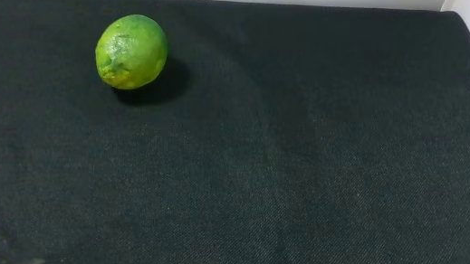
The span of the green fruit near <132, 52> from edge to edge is 2.7 inches.
